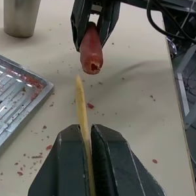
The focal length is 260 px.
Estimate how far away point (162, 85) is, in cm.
34.7
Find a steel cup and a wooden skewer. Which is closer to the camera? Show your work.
Steel cup: at (20, 2), depth ~ 36.0 cm
Wooden skewer: at (82, 106), depth ~ 14.3 cm
Comparison: 14.3 < 36.0
Closer to the camera: wooden skewer
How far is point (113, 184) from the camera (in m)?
0.064
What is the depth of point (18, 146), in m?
0.220
